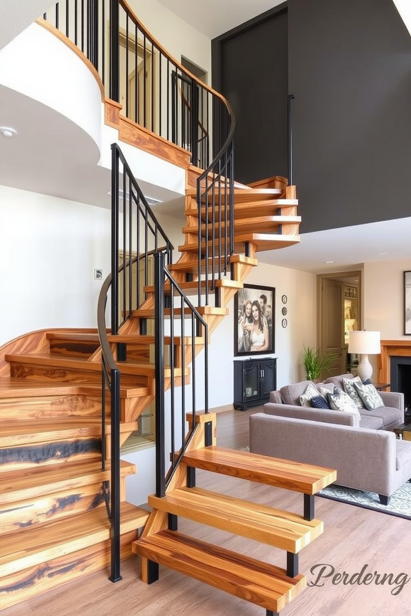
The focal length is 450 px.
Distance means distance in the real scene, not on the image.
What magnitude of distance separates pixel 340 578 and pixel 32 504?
170cm

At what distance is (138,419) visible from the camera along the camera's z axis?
13.7 ft

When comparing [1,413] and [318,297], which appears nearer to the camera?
[1,413]

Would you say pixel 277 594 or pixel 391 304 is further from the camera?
pixel 391 304

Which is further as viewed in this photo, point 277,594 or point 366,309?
point 366,309

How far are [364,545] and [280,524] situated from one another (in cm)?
111

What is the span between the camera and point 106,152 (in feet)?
12.8

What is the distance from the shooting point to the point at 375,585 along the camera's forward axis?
243cm

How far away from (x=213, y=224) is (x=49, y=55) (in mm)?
1575

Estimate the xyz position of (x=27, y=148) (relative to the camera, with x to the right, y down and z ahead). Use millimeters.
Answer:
(-1361, -1219, 3469)

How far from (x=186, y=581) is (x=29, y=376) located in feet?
7.22

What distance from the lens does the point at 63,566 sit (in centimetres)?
221

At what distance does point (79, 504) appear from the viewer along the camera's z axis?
251cm

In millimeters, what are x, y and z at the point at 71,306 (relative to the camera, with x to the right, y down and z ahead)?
(-1461, -20, 4941)

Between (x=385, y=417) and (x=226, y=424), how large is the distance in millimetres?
2093

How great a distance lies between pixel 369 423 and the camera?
4906mm

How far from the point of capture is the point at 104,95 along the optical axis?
12.3 ft

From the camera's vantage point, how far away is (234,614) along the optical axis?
2139mm

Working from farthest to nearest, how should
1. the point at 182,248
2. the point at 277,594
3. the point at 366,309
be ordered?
the point at 366,309 > the point at 182,248 > the point at 277,594

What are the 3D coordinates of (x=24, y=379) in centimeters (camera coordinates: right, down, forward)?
(-150, 60, 377)

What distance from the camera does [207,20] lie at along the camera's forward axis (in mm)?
6988

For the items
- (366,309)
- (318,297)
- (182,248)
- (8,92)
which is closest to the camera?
(8,92)

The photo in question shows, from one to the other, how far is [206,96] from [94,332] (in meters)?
4.44
